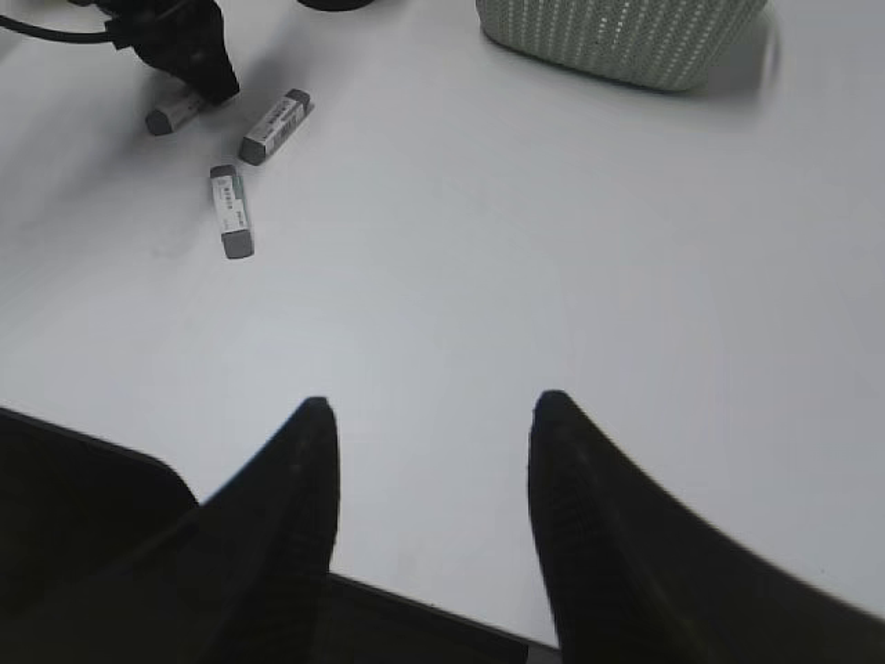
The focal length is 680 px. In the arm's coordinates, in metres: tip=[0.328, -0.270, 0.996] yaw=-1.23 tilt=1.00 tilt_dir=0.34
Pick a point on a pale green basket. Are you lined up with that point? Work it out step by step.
Pale green basket: at (661, 44)
Where the gripper would land if lowered vertically: (431, 623)
Error right in the image ≈ 0.148 m
Error up in the image ≈ 0.330 m
Image right, in the arm's axes = (cos(yaw), sin(yaw)) = (cos(-1.23), sin(-1.23)) = (0.334, -0.942)
Image up, in the arm's axes = (-sin(yaw), cos(yaw)) = (0.942, 0.334)
Move = error right × image right + error up × image up = 0.148 × (0.334, -0.942) + 0.330 × (0.942, 0.334) = (0.360, -0.029) m
Target = tip + move = (0.328, -0.270) + (0.360, -0.029) = (0.688, -0.299) m
Length of the move = √(0.360² + (-0.029)²) = 0.361 m
Lined up (within 0.02 m)? 0.361 ≥ 0.02, so no
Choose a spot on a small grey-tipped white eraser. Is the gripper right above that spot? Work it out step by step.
Small grey-tipped white eraser: at (180, 107)
Where the gripper would land if lowered vertically: (431, 623)
Error right in the image ≈ -0.154 m
Error up in the image ≈ 0.292 m
Image right, in the arm's axes = (cos(yaw), sin(yaw)) = (cos(-1.23), sin(-1.23)) = (0.334, -0.942)
Image up, in the arm's axes = (-sin(yaw), cos(yaw)) = (0.942, 0.334)
Move = error right × image right + error up × image up = -0.154 × (0.334, -0.942) + 0.292 × (0.942, 0.334) = (0.224, 0.243) m
Target = tip + move = (0.328, -0.270) + (0.224, 0.243) = (0.552, -0.027) m
Length of the move = √(0.224² + 0.243²) = 0.330 m
Lined up (within 0.02 m)? 0.330 ≥ 0.02, so no
